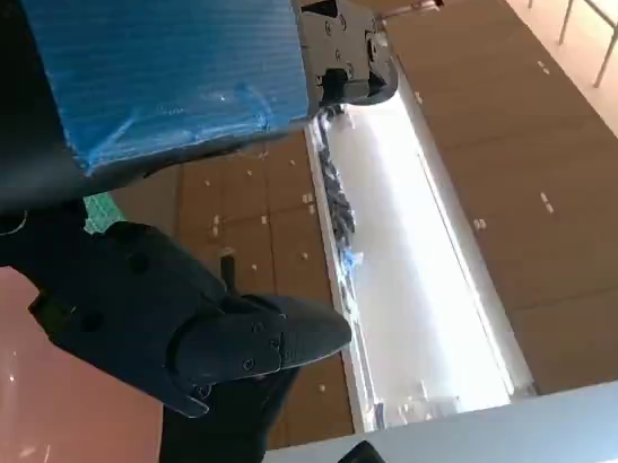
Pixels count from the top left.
real distance the point at (435, 229) to the point at (362, 264)	1.4 feet.
distance from the point at (473, 364) to the point at (501, 346)	0.5 feet.
depth of the point at (362, 264)	7.4 feet.
